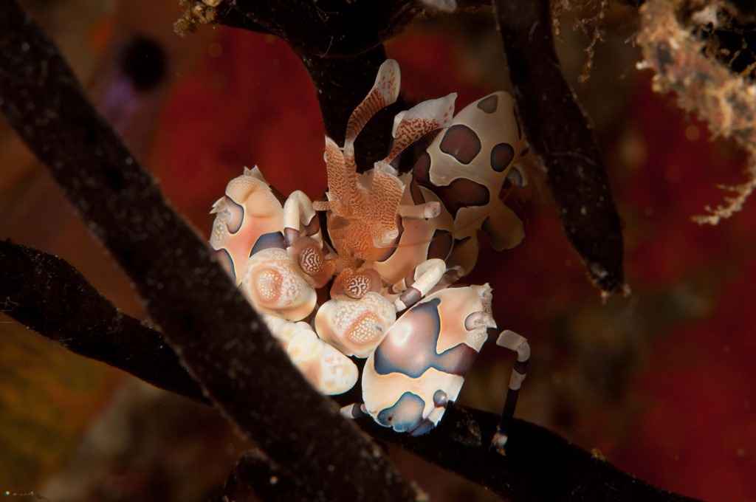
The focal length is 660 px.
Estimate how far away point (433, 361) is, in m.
0.052
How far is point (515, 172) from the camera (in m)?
0.066
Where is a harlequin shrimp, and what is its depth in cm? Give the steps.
Location: (385, 256)
Edges: (343, 413), (446, 96)
Size in the image = sqrt((446 - 343)^2 + (413 - 96)^2) = 333 px
True size ≈ 2.8 cm
Depth = focal length * true size / size in the image = 660 * 2.8 / 333 = 5.5 cm
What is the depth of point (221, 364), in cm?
3.8
